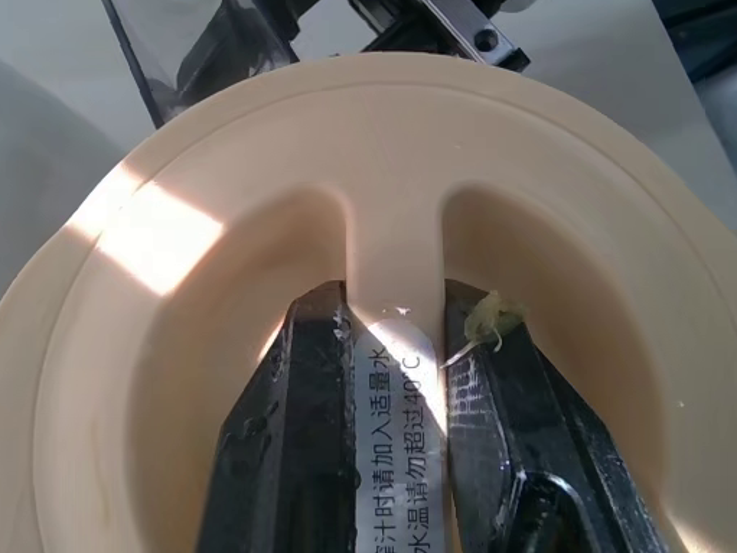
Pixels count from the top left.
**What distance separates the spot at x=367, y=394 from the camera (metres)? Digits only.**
0.081

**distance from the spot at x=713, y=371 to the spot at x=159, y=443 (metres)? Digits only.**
0.089

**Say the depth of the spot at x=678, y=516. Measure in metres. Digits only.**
0.086

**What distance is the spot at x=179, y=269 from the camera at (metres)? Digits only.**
0.093

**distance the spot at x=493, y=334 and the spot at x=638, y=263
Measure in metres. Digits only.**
0.033

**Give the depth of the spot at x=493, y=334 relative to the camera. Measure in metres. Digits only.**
0.081

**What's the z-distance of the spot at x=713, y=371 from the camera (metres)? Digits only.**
0.092

